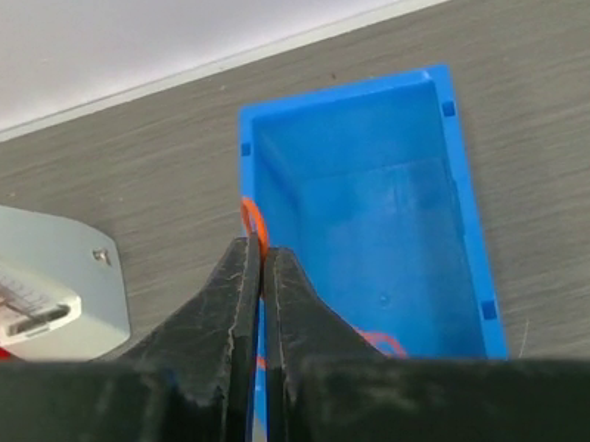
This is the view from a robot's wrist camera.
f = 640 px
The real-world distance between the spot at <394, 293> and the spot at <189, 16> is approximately 320 mm.
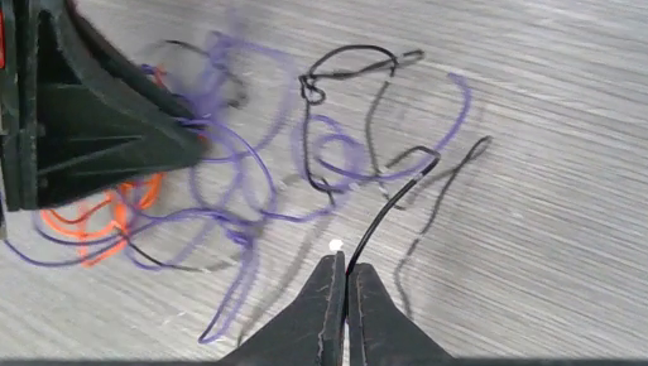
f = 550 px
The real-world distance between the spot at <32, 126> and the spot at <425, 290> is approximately 163 mm.
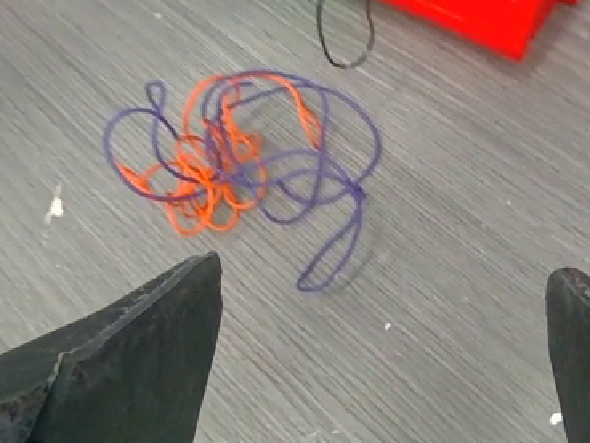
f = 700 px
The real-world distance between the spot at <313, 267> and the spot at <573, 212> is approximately 122 mm.
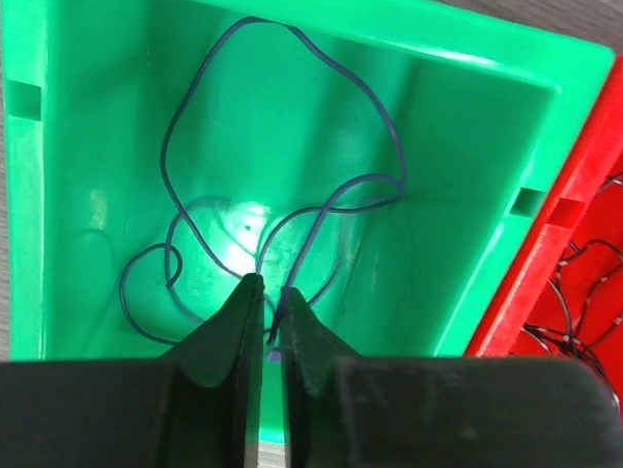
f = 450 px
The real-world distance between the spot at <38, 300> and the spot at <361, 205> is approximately 122 mm.
